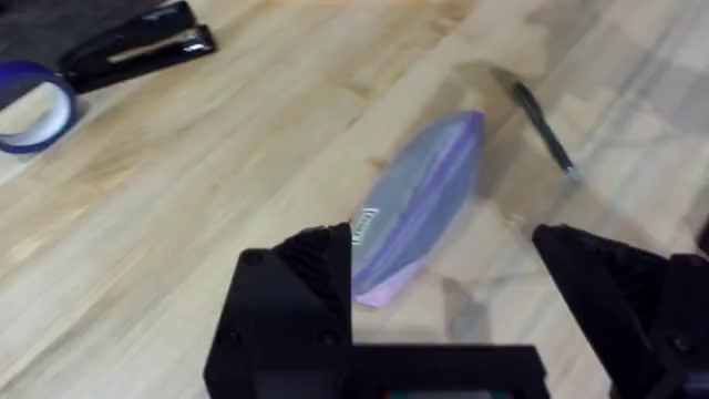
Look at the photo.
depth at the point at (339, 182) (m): 0.457
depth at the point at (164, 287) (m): 0.409
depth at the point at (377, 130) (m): 0.483
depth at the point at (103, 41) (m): 0.459
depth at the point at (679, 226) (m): 0.449
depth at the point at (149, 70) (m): 0.501
